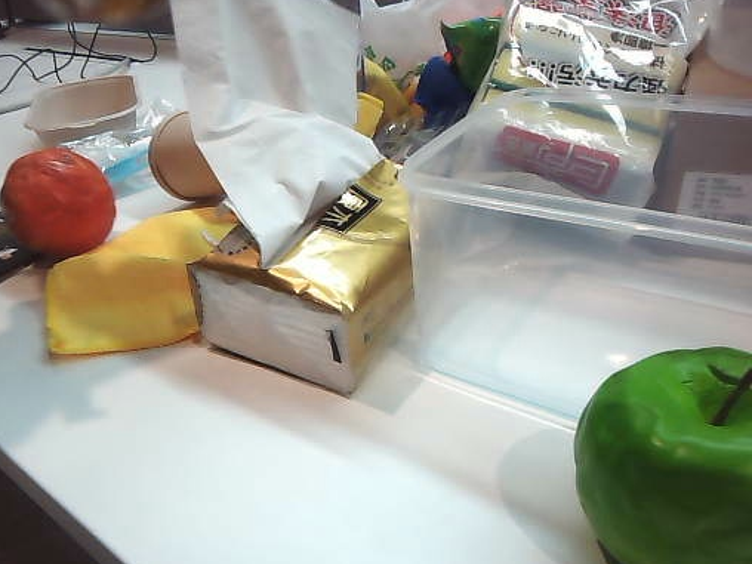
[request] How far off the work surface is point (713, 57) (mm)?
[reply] 90 mm
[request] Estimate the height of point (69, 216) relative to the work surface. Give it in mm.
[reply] 38 mm
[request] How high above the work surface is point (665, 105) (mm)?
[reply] 87 mm
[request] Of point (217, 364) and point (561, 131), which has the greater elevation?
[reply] Point (561, 131)
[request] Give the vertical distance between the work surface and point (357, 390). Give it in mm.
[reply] 0 mm
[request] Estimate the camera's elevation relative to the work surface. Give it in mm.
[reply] 216 mm
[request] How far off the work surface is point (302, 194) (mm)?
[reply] 82 mm
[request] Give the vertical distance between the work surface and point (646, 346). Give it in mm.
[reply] 43 mm
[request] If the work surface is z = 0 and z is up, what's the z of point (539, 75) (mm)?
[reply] 95 mm
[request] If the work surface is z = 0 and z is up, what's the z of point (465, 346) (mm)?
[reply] 18 mm
